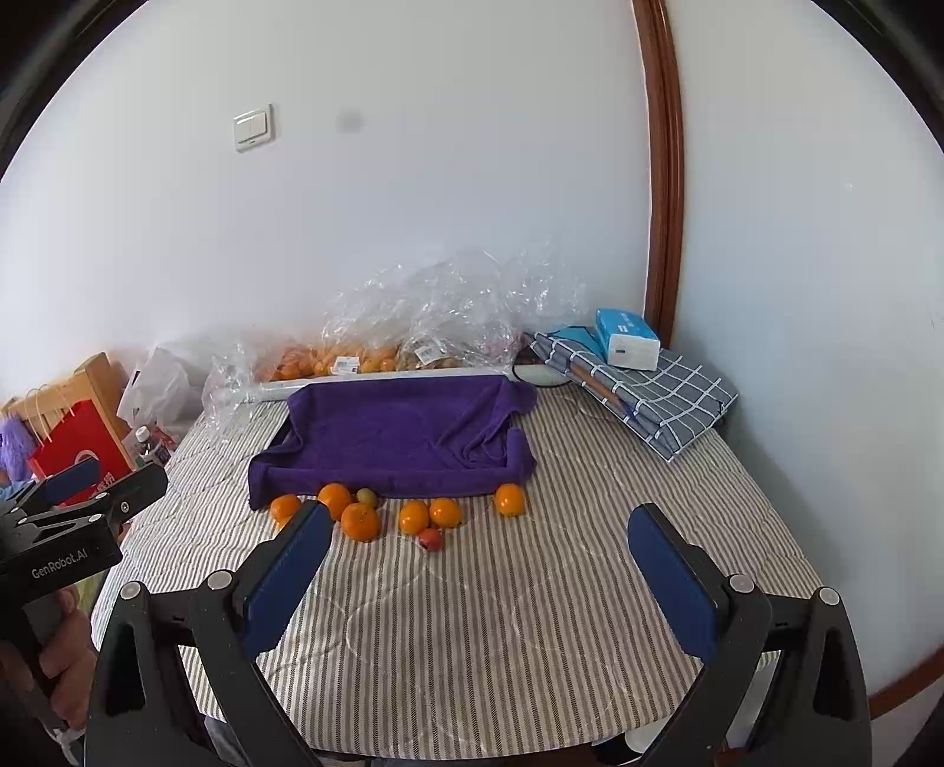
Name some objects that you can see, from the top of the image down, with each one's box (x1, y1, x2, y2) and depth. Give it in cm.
1. clear plastic bag: [502, 241, 590, 333]; 48.3 cm
2. clear plastic bag: [397, 250, 519, 370]; 62.0 cm
3. blue tissue pack: [595, 308, 661, 371]; 53.3 cm
4. folded checkered cloth: [530, 333, 738, 461]; 46.9 cm
5. clear plastic bag: [201, 342, 258, 434]; 52.9 cm
6. orange fruit: [281, 361, 301, 381]; 62.6 cm
7. purple towel: [248, 375, 536, 509]; 48.1 cm
8. orange fruit: [317, 483, 352, 522]; 36.3 cm
9. orange fruit: [494, 483, 526, 516]; 36.8 cm
10. orange fruit: [269, 494, 301, 529]; 35.1 cm
11. orange fruit: [430, 498, 463, 528]; 35.7 cm
12. orange fruit: [398, 500, 430, 535]; 35.3 cm
13. orange fruit: [340, 503, 381, 542]; 34.2 cm
14. small red fruit: [417, 527, 444, 551]; 33.8 cm

